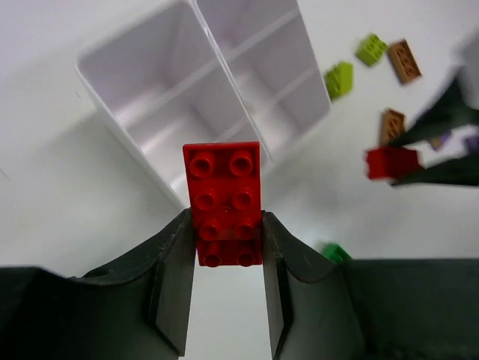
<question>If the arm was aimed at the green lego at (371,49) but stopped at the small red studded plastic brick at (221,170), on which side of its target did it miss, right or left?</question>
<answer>left</answer>
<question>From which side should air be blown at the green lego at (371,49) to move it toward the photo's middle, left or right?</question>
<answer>right</answer>
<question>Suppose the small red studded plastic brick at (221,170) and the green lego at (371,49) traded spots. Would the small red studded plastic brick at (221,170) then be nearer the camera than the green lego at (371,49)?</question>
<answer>no</answer>
